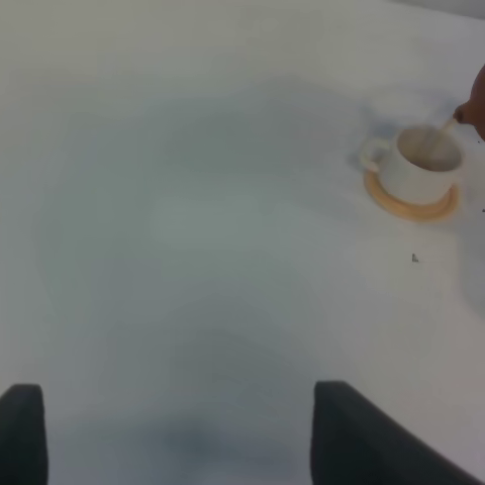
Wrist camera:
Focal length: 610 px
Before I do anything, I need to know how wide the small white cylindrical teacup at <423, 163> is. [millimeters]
61
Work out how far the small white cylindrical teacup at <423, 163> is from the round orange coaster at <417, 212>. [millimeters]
40
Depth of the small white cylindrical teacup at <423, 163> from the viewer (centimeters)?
48.5
